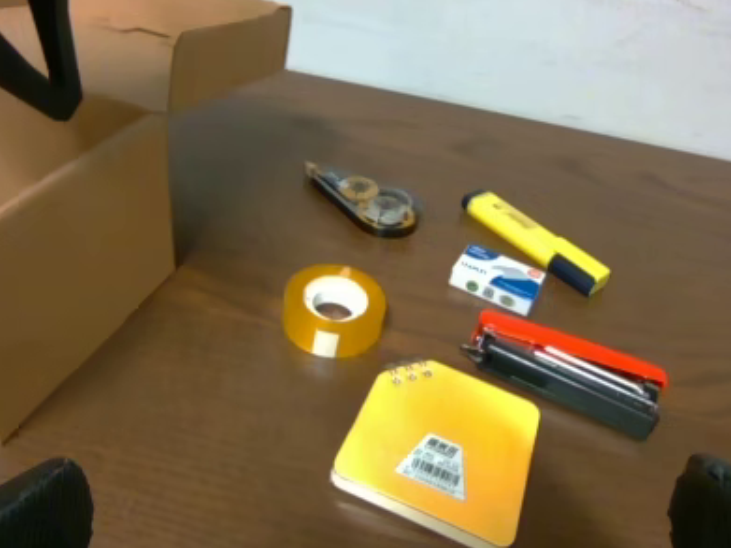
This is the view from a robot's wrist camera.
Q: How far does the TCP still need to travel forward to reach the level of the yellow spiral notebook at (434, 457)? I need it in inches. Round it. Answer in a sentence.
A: The approach depth from the fingertips to the yellow spiral notebook at (434, 457) is about 5 inches.
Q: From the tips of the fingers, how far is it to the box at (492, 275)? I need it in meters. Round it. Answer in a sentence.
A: The gap from the gripper tips to the box at (492, 275) is around 0.29 meters.
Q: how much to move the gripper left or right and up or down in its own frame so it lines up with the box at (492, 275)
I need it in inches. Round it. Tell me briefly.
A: Shift 3 inches right and 3 inches down.
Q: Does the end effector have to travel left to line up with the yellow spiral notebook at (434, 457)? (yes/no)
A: No.
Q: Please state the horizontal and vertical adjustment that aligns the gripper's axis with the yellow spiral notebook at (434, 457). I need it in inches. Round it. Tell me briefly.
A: It's 1 inch to the right and 4 inches down.
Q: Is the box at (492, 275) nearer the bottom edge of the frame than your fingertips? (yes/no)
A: No.
